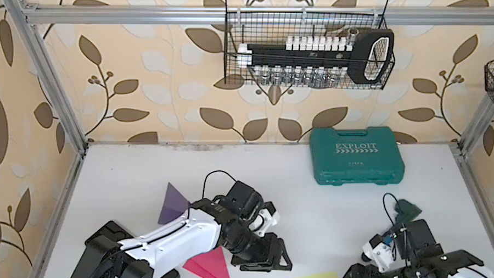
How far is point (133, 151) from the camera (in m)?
1.235
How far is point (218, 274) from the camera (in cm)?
93.8
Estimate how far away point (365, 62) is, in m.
0.872
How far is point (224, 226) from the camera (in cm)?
66.9
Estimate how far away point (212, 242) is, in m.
0.650
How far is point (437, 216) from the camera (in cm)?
106.6
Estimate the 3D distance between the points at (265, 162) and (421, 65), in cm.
50.4
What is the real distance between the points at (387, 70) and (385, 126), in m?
0.367
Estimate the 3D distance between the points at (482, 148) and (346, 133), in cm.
40.5
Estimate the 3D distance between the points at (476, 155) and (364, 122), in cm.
36.3
